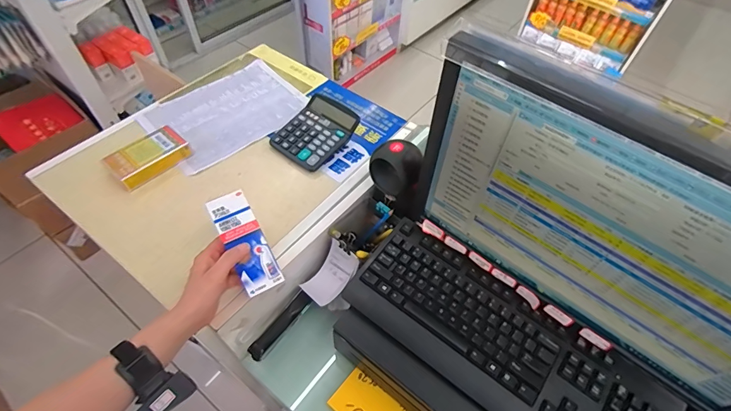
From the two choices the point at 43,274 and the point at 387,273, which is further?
the point at 43,274

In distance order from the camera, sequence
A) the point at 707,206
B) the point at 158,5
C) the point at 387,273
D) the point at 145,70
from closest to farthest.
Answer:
1. the point at 707,206
2. the point at 387,273
3. the point at 145,70
4. the point at 158,5

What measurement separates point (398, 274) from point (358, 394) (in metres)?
0.202

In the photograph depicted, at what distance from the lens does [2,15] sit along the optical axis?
1188 millimetres

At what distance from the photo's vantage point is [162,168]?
0.669m

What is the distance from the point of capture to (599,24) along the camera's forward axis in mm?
2010

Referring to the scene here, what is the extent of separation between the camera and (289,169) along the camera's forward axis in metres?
0.690

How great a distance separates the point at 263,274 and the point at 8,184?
118.6 centimetres

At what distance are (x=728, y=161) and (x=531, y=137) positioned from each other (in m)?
0.149

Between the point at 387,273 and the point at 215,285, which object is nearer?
the point at 215,285

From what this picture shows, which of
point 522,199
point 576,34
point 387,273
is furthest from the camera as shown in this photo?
point 576,34

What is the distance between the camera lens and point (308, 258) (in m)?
0.626

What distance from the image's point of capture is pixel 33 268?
1.669 m

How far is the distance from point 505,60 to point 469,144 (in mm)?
108

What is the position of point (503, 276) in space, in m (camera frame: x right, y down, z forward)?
(0.196, 0.101, 0.528)

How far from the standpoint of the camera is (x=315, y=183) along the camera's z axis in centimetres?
67.8

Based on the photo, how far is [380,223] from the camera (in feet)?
2.187

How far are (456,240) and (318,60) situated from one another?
1752 millimetres

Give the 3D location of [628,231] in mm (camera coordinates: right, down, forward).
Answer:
(259, 26, 364)

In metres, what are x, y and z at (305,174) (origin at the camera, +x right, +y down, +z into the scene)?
(-0.108, -0.055, 0.685)

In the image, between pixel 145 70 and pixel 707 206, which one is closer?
pixel 707 206

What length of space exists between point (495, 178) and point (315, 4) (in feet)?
5.885

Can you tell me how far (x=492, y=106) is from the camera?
38.7 centimetres
